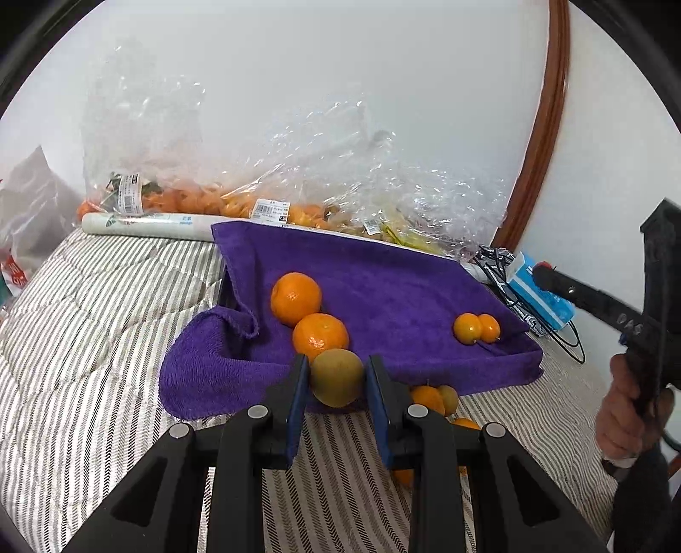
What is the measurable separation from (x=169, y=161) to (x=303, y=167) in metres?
0.21

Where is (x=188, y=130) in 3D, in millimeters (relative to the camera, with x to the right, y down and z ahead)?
(-193, -214, 250)

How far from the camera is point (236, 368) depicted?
0.426ft

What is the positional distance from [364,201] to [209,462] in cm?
40.4

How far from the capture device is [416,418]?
7.2 cm

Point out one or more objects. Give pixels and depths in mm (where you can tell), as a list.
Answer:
- purple towel (383, 289): 312 mm
- round green-brown fruit (337, 377): 111 mm
- striped bed cover (106, 318)

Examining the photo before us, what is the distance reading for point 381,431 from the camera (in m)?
0.08

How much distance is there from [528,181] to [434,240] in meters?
0.47

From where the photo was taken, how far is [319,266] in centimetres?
30.8

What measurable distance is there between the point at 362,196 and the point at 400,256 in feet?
0.42

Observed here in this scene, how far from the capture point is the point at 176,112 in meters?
0.22

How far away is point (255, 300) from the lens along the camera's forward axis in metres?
0.21

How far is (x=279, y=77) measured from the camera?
312 millimetres

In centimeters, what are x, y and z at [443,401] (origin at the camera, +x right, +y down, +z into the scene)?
(7.9, 7.8, 17.0)

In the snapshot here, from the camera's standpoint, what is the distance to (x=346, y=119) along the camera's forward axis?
333 mm

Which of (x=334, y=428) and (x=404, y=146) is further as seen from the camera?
(x=404, y=146)

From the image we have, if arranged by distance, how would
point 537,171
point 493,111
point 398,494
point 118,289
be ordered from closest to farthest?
point 398,494, point 118,289, point 493,111, point 537,171

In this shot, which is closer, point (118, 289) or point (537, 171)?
point (118, 289)
